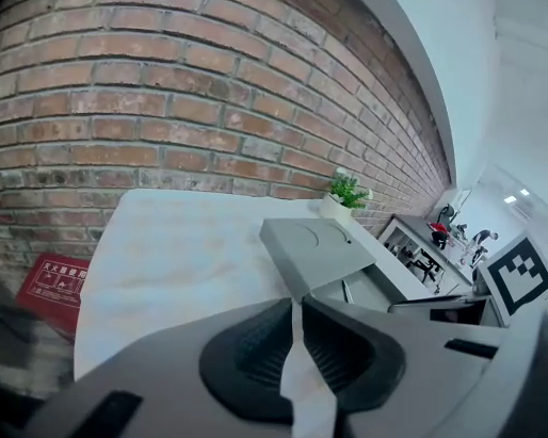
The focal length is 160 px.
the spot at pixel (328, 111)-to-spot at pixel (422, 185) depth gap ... 0.684 m
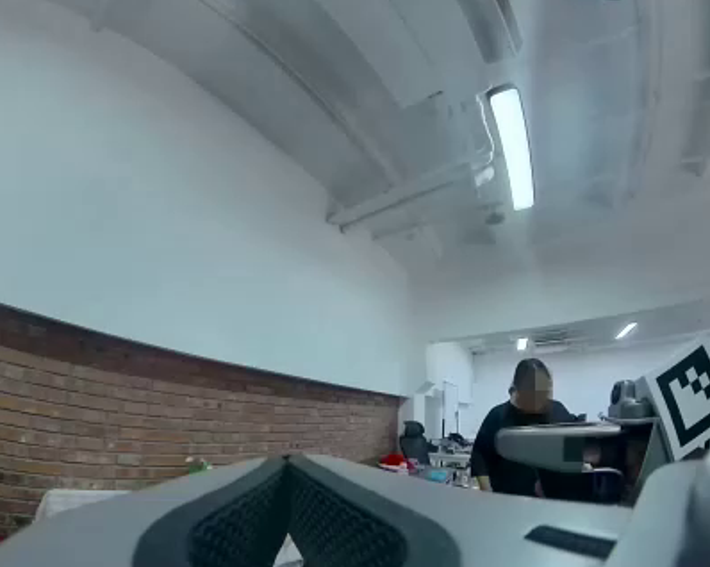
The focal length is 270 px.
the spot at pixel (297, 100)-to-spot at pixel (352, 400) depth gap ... 0.652 m
